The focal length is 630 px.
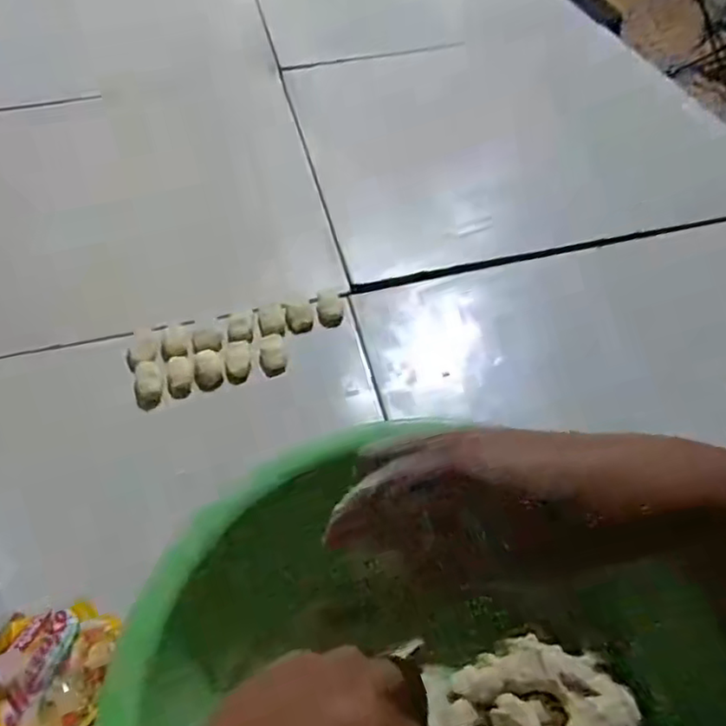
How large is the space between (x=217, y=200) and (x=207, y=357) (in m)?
0.51

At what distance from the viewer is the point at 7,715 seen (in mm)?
354

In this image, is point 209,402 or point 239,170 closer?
point 209,402

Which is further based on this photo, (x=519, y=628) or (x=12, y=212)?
(x=12, y=212)

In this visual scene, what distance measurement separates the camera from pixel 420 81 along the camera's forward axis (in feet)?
2.81

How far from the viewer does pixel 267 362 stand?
543 mm

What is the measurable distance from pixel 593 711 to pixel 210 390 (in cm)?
36.6

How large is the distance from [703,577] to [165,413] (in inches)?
15.74

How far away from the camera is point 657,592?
0.34 meters

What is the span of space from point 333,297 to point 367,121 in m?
0.41

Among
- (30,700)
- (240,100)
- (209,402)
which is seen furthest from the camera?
(240,100)

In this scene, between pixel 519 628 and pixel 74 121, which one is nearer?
pixel 519 628

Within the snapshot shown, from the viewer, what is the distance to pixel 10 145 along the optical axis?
86.2 cm

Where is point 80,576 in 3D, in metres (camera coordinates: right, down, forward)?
(-0.203, 0.153, 0.438)

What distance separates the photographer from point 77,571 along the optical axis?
1.439ft

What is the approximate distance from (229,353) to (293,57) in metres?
0.58

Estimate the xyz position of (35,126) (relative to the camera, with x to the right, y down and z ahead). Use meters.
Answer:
(-0.452, -0.324, 0.876)

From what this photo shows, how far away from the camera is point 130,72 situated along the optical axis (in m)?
0.94

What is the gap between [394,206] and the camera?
0.93m

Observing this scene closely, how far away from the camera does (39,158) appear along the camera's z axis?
34.93 inches

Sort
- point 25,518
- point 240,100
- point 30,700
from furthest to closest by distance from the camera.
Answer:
point 240,100 → point 25,518 → point 30,700

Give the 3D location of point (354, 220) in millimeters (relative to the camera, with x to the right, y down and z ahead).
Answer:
(-13, -213, 960)
